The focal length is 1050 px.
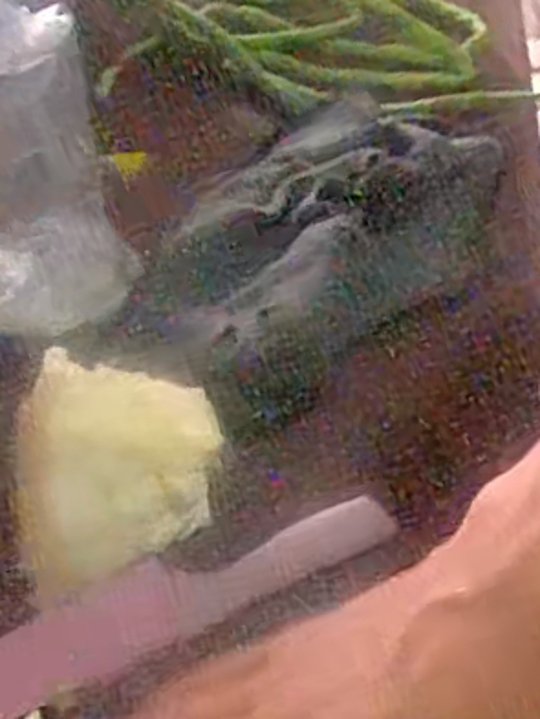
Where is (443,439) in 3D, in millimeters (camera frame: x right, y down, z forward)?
(78, 36, 481)

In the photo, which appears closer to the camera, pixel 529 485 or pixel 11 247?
pixel 529 485

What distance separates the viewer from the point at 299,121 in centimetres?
56.2

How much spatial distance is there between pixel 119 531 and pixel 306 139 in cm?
23.6

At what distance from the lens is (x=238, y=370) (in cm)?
47.0

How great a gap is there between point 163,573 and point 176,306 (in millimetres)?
132

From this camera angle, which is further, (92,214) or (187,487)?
(92,214)

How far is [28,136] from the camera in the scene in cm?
51.0

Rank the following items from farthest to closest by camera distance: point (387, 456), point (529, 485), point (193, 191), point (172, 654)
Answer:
point (193, 191), point (387, 456), point (172, 654), point (529, 485)

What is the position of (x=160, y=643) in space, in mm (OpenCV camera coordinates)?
(-43, 110, 407)

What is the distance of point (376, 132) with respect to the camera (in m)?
0.54

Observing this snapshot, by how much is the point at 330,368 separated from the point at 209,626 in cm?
13.4

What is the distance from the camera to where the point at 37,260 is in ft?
1.54

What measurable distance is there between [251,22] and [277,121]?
104 millimetres

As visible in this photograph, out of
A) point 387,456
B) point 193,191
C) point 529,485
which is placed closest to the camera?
point 529,485

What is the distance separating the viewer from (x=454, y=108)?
1.911 ft

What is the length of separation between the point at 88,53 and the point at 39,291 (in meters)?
0.14

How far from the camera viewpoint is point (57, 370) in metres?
0.40

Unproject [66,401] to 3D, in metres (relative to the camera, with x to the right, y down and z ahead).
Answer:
(-0.079, 0.017, 0.406)

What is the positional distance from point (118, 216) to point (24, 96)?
7.5 centimetres

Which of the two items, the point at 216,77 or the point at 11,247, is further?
the point at 216,77

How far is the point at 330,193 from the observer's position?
1.689 feet

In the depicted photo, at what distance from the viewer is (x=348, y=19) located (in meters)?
0.63
